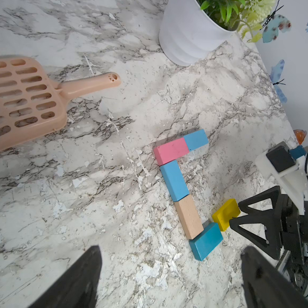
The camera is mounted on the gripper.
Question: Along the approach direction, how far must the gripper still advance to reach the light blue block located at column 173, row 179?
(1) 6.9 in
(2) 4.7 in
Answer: 1

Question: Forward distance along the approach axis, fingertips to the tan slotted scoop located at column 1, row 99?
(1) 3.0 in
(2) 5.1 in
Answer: 2

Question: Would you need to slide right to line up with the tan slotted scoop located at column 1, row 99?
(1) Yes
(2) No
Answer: 2

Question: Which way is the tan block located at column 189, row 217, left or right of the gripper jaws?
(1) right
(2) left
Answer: 1

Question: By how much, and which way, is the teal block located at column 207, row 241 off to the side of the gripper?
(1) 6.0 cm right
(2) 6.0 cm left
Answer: 1

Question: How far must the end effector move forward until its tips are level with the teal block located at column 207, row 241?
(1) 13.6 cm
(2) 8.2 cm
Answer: 1

